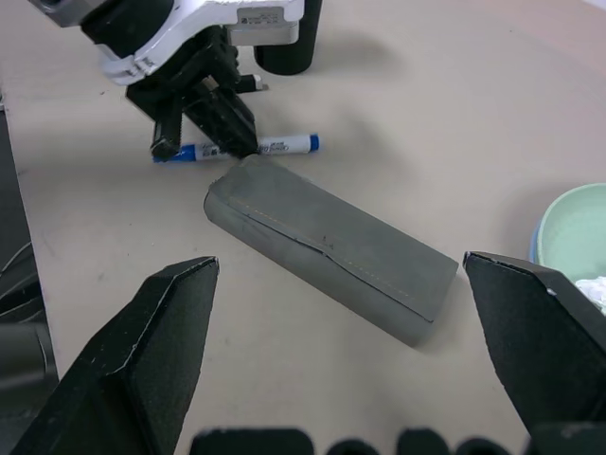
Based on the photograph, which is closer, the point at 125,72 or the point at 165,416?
the point at 165,416

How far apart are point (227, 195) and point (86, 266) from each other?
9.7cm

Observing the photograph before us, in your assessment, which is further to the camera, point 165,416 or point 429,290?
point 429,290

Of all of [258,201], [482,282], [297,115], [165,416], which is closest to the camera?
[165,416]

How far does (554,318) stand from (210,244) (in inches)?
8.02

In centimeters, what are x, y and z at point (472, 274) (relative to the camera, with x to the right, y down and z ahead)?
(4.7, 1.2, 10.0)

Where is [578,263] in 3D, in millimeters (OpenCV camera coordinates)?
(180, 23, 237)

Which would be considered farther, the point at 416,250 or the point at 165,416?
the point at 416,250

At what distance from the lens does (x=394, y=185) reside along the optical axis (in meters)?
0.28

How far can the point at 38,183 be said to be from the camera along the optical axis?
0.861 feet

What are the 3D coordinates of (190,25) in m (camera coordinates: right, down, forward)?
(-0.054, -0.102, 0.184)

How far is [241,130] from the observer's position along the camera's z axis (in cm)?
26.6

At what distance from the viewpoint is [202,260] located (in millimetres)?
98

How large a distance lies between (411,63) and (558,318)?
15.07 inches

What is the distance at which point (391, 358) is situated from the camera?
20.2 cm

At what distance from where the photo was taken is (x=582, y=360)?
61 mm

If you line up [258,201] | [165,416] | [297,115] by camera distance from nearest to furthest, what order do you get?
1. [165,416]
2. [258,201]
3. [297,115]

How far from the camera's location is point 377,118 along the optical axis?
0.33m

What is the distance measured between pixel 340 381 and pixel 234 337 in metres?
0.06

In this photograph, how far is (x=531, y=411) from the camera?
73mm

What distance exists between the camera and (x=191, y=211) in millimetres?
257

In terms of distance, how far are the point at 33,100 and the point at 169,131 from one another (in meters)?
0.19

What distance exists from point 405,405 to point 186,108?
0.699ft
